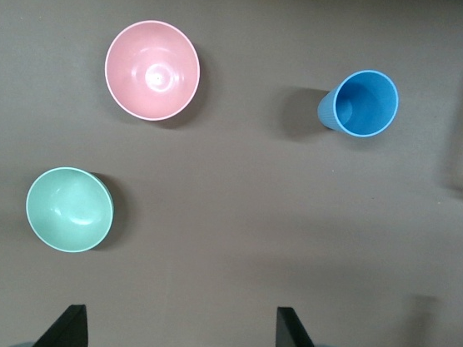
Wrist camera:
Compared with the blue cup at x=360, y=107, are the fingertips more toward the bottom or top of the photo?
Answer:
bottom
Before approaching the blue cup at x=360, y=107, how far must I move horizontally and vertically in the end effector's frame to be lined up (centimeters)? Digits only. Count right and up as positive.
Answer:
(24.7, 15.6)
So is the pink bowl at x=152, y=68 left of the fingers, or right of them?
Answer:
left
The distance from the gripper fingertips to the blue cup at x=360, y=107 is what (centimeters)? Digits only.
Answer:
44.8
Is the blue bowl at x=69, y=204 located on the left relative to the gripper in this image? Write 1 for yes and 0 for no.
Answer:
1
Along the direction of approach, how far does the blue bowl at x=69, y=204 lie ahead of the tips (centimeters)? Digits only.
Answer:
38.3
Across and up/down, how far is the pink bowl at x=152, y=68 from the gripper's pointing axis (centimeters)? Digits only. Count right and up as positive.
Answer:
(-6.8, 21.8)
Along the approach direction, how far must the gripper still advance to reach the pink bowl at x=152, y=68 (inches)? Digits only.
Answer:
14.2
